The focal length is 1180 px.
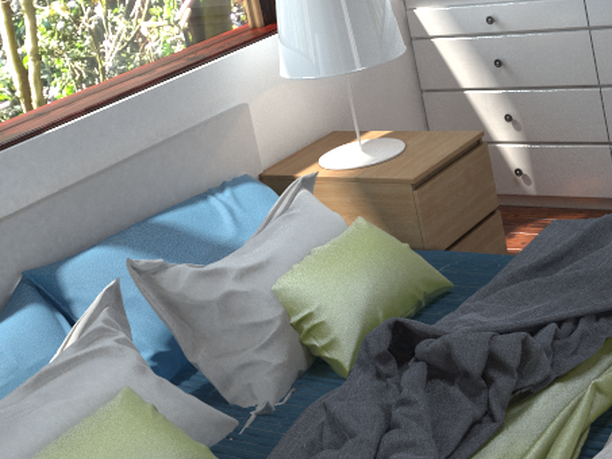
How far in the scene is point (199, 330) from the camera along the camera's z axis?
2935mm

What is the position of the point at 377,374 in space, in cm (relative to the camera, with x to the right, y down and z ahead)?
(15, 29, 256)

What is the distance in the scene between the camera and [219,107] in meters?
3.71

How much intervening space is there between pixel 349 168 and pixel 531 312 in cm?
113

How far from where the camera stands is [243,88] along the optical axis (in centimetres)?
380

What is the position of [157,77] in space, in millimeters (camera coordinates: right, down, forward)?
(-446, -449, 3538)

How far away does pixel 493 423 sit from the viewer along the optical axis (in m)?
2.36

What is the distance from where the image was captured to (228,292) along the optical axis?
2.93m

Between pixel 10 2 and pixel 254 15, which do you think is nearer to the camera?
pixel 10 2

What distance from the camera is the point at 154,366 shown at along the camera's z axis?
9.91ft

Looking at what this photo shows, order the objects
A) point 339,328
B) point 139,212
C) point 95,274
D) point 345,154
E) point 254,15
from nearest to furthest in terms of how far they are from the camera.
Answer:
point 339,328 < point 95,274 < point 139,212 < point 345,154 < point 254,15

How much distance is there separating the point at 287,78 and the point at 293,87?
4 cm

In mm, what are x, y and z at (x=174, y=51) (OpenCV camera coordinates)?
(-419, -557, 3743)

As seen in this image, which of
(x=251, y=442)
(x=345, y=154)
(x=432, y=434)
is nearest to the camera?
(x=432, y=434)

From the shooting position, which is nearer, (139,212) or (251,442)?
(251,442)

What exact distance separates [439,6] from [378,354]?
2.16 m

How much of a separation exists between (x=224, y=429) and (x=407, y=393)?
522 mm

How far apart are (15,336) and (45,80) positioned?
814 mm

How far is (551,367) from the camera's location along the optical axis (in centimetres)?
251

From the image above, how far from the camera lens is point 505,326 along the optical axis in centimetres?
256

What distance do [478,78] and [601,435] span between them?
2182 millimetres

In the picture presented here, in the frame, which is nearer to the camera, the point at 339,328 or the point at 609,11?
the point at 339,328

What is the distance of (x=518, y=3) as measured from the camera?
416 cm
